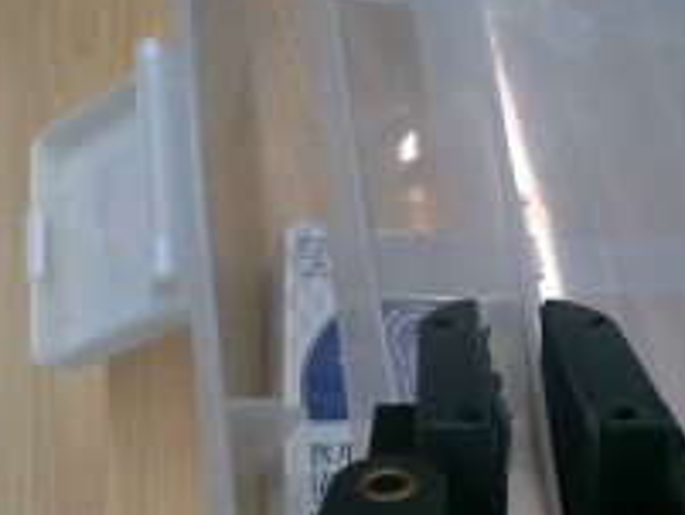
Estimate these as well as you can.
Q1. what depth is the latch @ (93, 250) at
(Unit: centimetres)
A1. Around 19.9 cm.

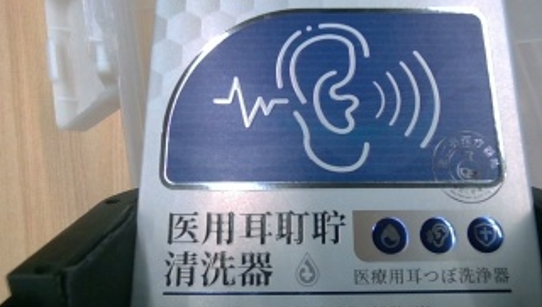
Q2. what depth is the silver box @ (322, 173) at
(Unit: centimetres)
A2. Around 7.4 cm.

